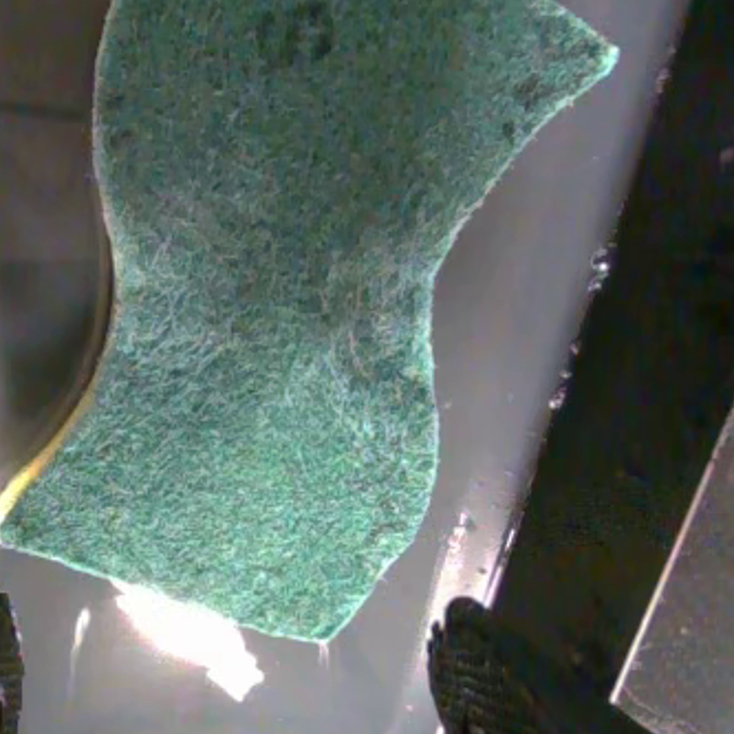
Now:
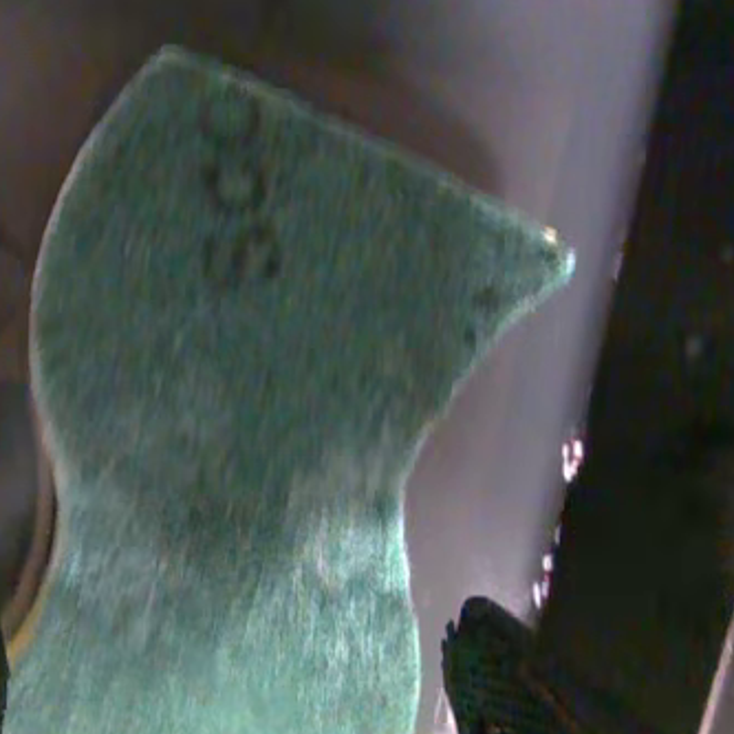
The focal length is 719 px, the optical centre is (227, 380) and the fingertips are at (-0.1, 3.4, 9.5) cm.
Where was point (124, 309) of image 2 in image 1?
[182, 85]
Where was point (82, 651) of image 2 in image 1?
[137, 409]
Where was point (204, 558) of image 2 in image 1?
[249, 326]
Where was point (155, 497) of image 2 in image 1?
[206, 269]
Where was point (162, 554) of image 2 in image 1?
[210, 323]
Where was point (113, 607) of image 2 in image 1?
[166, 370]
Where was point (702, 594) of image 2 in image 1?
[706, 390]
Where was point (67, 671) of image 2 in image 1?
[123, 426]
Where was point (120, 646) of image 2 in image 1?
[171, 405]
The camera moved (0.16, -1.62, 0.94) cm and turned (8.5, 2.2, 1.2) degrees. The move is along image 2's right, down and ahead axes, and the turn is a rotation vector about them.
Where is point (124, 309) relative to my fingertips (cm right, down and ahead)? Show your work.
In image 1: (182, 85)
Lens distortion: small
Without the rotation = (182, 85) rotated by (-8.5, -2.2, -1.2) degrees = (152, 204)
Shift in y = 204 − 309 = -105 px
Pixels from centre = 204 − 380 = -176 px
Depth = (focal length × move down − pixels from centre × move ahead) ÷ shift = (719 × (-1.62) − (-176) × 0.94) ÷ (-105) = (-1164.78 − (-165.44)) ÷ (-105) = -999.34 ÷ (-105) = 9.5 cm
Right of the camera = (x − centre x) × depth ÷ focal length = (124 − 227) × 9.5 ÷ 719 = -1.4 cm
Down from the camera = (y − centre y) × depth ÷ focal length = (309 − 380) × 9.5 ÷ 719 = -0.9 cm
Offset = (right, down, depth) − fingertips = (-1.4, -0.9, 9.5) − (-0.1, 3.4, 9.5) = (-1.3, -4.3, 0.0) cm
Between the fingers? no
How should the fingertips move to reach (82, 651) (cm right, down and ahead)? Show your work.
In image 1: (137, 409)
Lens distortion: small
Without the rotation = (137, 409) rotated by (-8.5, -2.2, -1.2) degrees = (109, 520)
Shift in y = 520 − 651 = -131 px
Pixels from centre = 520 − 380 = 140 px
Depth = (focal length × move down − pixels from centre × move ahead) ÷ shift = (719 × (-1.62) − 140 × 0.94) ÷ (-131) = (-1164.78 − 131.6) ÷ (-131) = -1296.38 ÷ (-131) = 9.9 cm
Right of the camera = (x − centre x) × depth ÷ focal length = (82 − 227) × 9.9 ÷ 719 = -2.0 cm
Down from the camera = (y − centre y) × depth ÷ focal length = (651 − 380) × 9.9 ÷ 719 = 3.7 cm
Offset = (right, down, depth) − fingertips = (-2.0, 3.7, 9.9) − (-0.1, 3.4, 9.5) = (-1.9, 0.3, 0.4) cm
Between the fingers? yes
